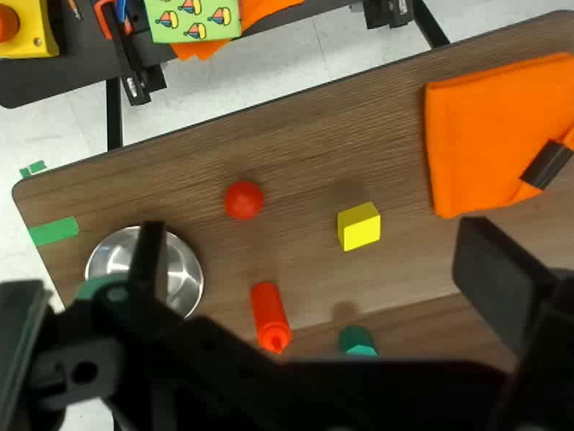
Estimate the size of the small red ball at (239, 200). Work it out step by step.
True span ≈ 4.3 cm
Endpoints: (224, 200), (264, 200)
Span in pixels = 264 - 224 = 40 px
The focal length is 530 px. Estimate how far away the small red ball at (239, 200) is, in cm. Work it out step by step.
Depth = focal length · true span / span in pixels = 530 · 4.3 / 40 = 57.0 cm
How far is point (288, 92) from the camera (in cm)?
124.4
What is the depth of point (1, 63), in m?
0.569
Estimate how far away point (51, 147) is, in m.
1.331
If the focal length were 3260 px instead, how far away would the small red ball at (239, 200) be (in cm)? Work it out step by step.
Depth = focal length · true span / span in pixels = 3260 · 4.3 / 40 = 350.4 cm
